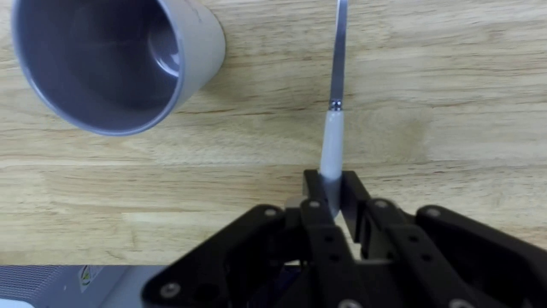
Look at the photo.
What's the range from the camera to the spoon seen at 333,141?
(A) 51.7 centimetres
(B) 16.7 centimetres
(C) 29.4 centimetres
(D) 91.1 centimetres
B
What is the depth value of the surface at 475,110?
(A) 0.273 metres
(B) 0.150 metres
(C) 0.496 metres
A
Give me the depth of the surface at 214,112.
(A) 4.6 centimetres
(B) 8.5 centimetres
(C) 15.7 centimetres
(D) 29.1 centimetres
D
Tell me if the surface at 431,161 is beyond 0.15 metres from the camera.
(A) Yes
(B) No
A
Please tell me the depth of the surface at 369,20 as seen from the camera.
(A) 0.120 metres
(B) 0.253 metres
B
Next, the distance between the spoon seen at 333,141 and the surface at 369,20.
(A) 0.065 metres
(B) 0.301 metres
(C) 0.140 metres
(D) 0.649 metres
C
